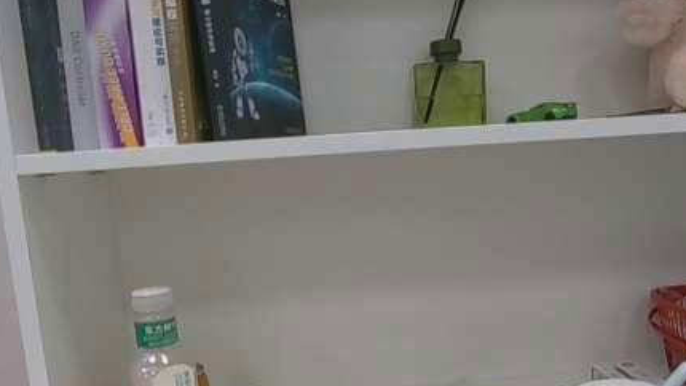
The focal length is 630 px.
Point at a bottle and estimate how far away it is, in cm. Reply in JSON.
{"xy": [449, 83], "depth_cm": 78.8}
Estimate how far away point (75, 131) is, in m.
0.646
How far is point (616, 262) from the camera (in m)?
0.880
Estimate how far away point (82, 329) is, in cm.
69.3
